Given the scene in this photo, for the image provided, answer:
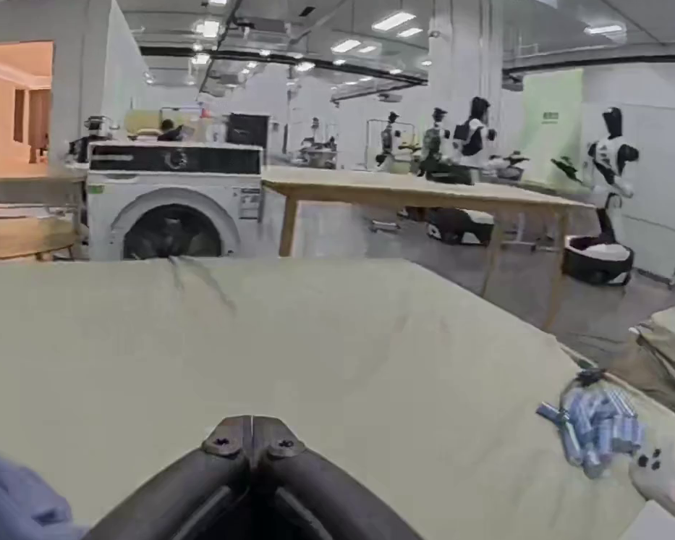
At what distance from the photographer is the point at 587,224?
11.538 ft

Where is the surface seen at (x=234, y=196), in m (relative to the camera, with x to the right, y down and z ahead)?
(-0.339, -0.243, 1.314)

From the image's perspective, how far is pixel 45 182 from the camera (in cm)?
113.3

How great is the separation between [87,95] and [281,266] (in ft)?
18.926

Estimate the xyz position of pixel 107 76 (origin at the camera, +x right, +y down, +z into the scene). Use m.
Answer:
(-3.408, -2.969, 5.092)

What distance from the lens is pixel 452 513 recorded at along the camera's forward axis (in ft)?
1.064

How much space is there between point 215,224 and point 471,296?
2.790 feet

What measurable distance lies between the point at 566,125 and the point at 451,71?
250.8 cm

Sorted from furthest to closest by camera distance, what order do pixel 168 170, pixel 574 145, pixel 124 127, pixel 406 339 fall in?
pixel 124 127 → pixel 574 145 → pixel 168 170 → pixel 406 339

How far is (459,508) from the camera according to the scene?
1.083ft

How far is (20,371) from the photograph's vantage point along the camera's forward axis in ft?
1.276

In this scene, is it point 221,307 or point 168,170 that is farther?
point 168,170

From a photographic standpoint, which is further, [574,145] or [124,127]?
[124,127]

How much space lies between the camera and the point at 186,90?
7141 mm

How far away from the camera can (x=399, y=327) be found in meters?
0.702

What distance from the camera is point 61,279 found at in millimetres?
693

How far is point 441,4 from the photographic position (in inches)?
232.58

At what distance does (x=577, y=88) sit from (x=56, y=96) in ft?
22.579

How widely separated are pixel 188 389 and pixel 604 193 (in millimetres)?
3920

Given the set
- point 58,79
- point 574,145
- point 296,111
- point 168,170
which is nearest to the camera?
point 168,170

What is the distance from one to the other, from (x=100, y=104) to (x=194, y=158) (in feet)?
17.058

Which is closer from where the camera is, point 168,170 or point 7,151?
point 168,170

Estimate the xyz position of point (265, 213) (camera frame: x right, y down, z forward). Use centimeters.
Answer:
(-25.1, -20.1, 142.7)
